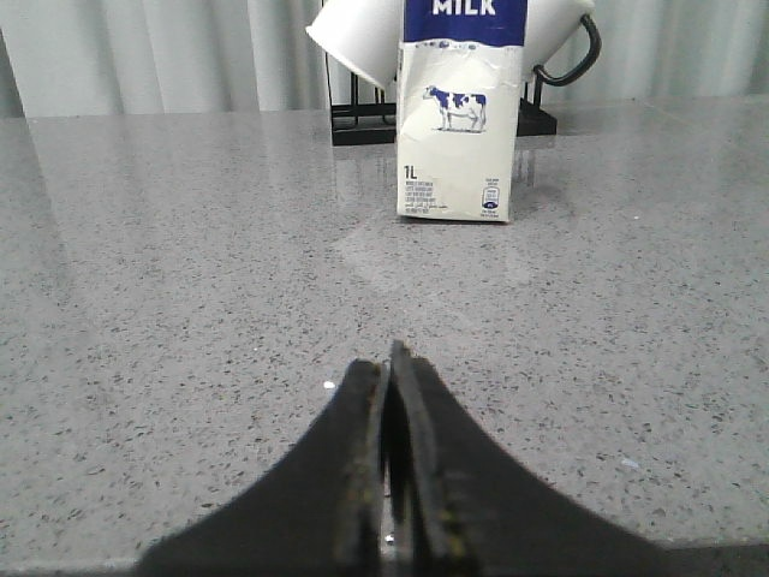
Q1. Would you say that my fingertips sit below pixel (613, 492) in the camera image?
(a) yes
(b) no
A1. b

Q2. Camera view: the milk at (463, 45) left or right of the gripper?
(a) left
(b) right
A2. b

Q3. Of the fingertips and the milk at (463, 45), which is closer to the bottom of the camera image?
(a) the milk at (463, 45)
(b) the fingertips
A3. b

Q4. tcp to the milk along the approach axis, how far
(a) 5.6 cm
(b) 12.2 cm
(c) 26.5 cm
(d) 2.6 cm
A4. c

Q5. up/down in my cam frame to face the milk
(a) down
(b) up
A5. b

